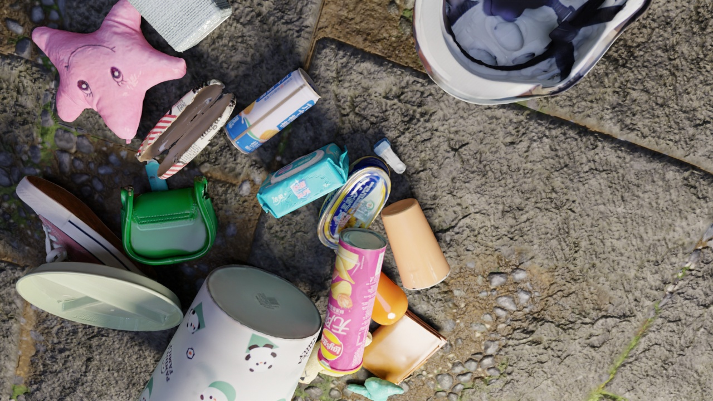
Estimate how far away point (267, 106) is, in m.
0.681
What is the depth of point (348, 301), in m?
0.716
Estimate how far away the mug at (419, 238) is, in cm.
77.4
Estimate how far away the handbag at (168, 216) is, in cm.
74.9
